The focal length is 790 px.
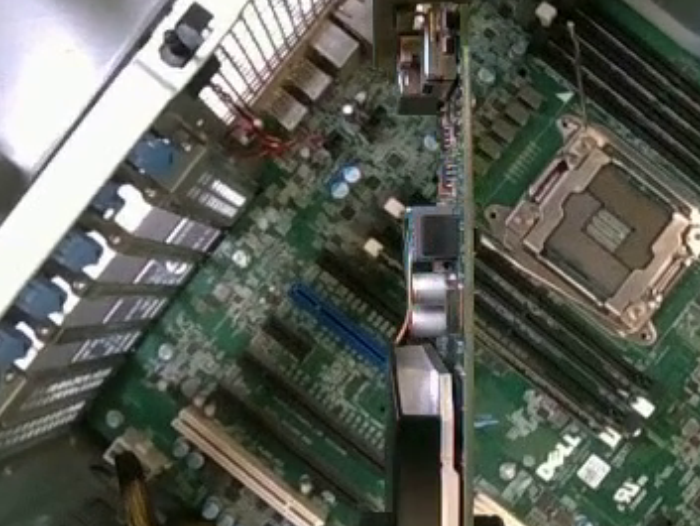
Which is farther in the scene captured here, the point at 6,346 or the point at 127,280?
the point at 127,280

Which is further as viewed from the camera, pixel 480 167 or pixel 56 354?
pixel 480 167

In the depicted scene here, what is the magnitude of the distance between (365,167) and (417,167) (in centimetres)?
2.5

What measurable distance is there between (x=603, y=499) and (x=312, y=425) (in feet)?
0.476

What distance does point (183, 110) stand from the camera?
251 millimetres

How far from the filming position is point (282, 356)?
0.377 m

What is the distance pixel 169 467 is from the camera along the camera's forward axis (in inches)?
14.84

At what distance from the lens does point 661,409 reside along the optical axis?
36.9 centimetres

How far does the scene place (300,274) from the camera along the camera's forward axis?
1.241 feet

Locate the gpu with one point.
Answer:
(431, 411)

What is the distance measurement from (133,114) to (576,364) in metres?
0.237

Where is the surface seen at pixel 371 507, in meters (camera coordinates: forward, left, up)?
(0.371, -0.011, -0.117)

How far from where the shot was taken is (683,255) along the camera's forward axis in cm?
36.7

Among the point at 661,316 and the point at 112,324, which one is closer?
the point at 112,324

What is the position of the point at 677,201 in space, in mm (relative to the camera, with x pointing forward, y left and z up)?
(370, -156, 29)

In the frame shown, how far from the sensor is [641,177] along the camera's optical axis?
1.216 ft

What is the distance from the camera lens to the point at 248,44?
0.908ft

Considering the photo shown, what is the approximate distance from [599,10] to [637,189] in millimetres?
87

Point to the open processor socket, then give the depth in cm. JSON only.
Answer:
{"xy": [609, 229], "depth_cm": 37.1}
